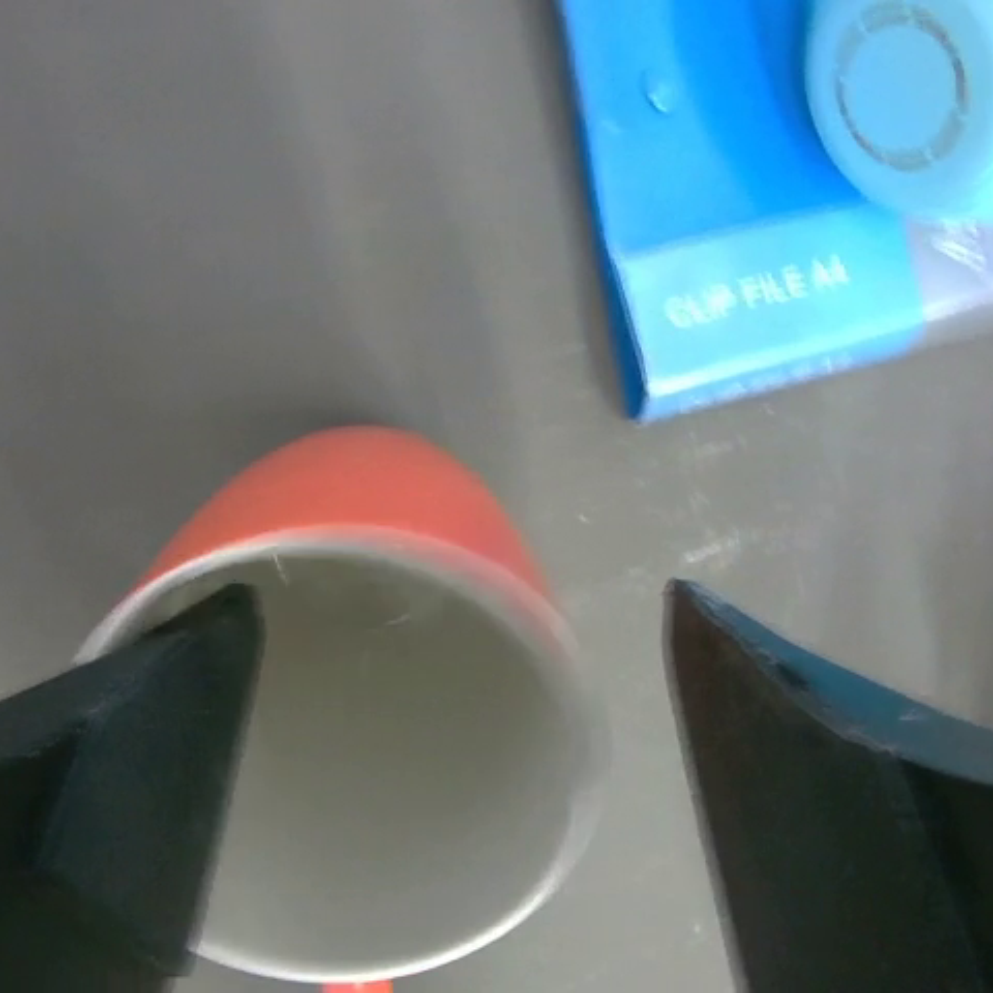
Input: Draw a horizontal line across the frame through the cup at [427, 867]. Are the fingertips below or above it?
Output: Above.
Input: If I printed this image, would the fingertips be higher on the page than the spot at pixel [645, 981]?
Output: Yes.
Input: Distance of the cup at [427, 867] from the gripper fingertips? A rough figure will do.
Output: Roughly 5 cm.
